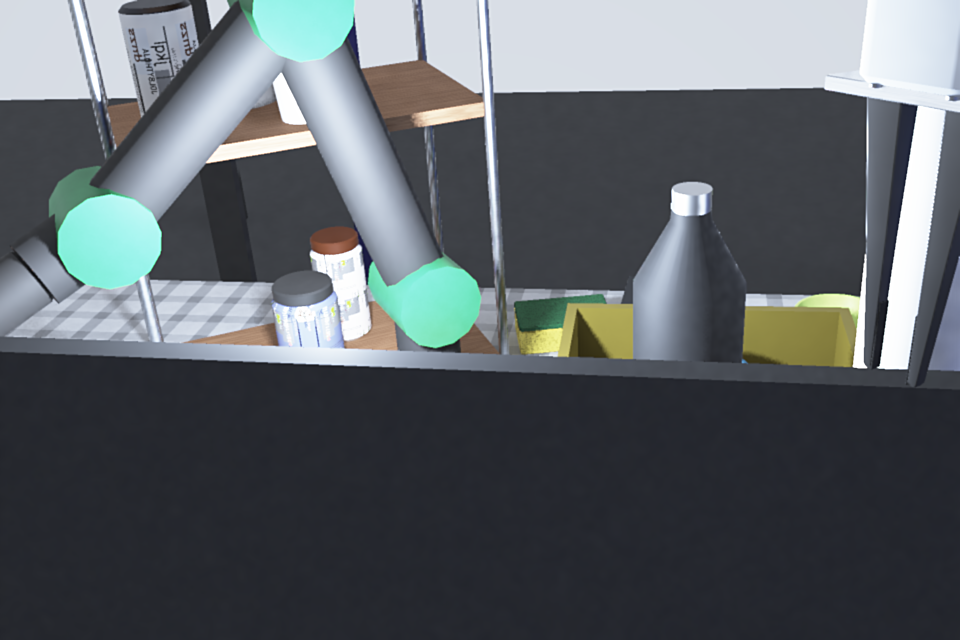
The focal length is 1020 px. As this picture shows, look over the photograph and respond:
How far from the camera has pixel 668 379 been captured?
575 millimetres

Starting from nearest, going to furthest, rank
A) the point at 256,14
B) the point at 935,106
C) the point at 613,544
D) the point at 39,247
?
the point at 935,106, the point at 613,544, the point at 256,14, the point at 39,247

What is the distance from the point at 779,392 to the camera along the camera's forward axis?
0.56 metres

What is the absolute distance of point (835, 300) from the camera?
3.983 feet

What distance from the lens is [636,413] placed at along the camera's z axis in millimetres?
589

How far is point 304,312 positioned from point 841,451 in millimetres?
649

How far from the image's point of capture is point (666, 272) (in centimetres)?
77.9

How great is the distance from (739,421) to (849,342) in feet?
1.64

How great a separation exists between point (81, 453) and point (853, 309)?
0.88 m

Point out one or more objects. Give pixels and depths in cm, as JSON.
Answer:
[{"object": "jar", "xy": [346, 274], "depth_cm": 118.4}]

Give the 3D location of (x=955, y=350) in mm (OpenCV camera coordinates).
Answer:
(320, 21, 689)

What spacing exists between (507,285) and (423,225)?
2.51m

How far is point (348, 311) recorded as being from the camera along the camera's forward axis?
1.20m

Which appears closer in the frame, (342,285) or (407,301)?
(407,301)

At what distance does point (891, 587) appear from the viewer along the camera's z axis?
0.61m

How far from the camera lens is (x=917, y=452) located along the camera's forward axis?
0.57m

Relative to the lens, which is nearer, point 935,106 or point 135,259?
point 935,106

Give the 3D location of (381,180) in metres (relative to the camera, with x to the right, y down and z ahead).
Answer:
(-0.087, -0.123, 0.901)
